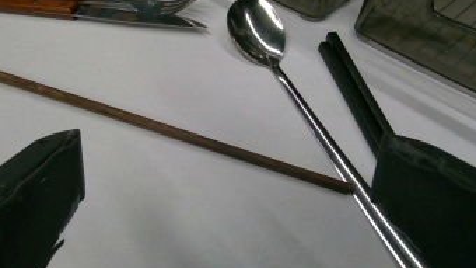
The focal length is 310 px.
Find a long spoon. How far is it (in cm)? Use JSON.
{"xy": [256, 30], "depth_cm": 19.1}
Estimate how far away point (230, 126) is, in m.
0.16
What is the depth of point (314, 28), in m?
0.21
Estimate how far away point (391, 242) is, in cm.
12.0
